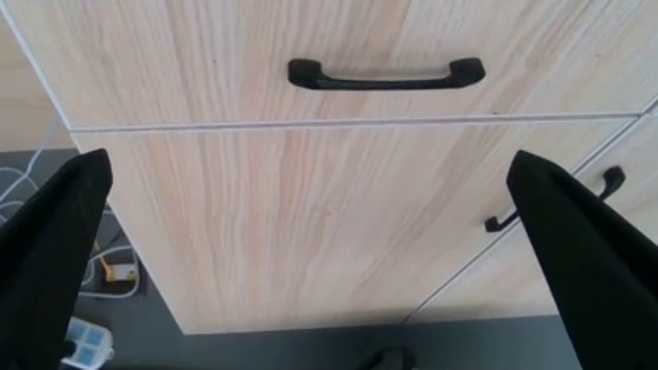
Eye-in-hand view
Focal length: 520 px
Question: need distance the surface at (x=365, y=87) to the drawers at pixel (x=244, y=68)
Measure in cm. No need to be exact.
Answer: Looks like 8 centimeters.

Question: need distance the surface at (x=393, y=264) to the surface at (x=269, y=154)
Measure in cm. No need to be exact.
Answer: Looks like 35 centimeters.

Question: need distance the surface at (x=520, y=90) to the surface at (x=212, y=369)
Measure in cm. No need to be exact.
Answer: Looks like 82 centimeters.

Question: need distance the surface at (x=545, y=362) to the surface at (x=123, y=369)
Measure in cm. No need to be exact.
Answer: Looks like 83 centimeters.

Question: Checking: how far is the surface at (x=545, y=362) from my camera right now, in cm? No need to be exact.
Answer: That's 110 centimeters.

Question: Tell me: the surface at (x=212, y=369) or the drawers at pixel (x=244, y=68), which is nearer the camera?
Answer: Pretty sure it's the drawers at pixel (x=244, y=68).

